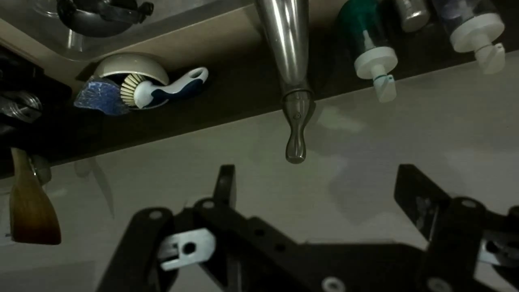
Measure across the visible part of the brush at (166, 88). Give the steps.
Actual size ≈ 14.0 cm
Edge pixels: (120, 93), (202, 85)
Apparent size = √((202 - 120)² + (93 - 85)²) = 82 px
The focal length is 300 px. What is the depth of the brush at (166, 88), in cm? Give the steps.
Depth = focal length · actual size / apparent size = 300 · 14.0 / 82 = 51.2 cm
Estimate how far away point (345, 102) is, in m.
0.524
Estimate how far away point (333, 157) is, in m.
0.504
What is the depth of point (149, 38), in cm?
48.5
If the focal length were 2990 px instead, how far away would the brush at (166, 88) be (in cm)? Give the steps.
Depth = focal length · actual size / apparent size = 2990 · 14.0 / 82 = 510.5 cm
